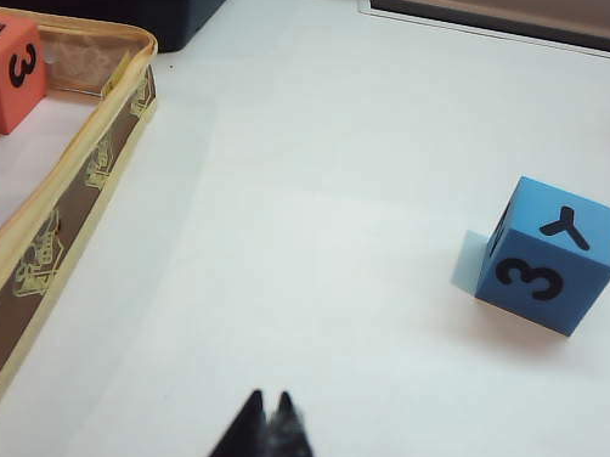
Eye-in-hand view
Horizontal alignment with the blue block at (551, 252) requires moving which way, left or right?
Right

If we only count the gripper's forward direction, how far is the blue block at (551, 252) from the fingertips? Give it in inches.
5.9 inches

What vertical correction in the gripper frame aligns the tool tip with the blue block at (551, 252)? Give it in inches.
Down 2.8 inches

